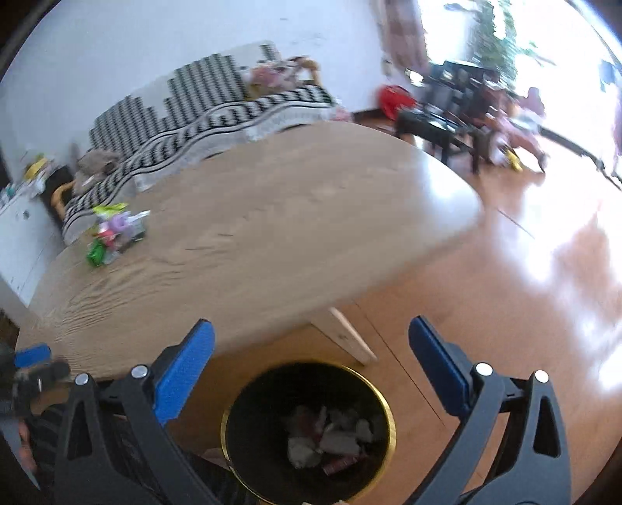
1. How far is the bin at (x=257, y=420) from where the picture was taken, in centimetres? Number only.
35.9
2. How much depth separates pixel (x=293, y=325) from the table at (x=292, y=218), in centimetres? Number only.
9.0
3. Please determine how far apart the table at (x=292, y=218) and the bin at (x=257, y=420) are. Give it in centimetres. Number only.
36.9
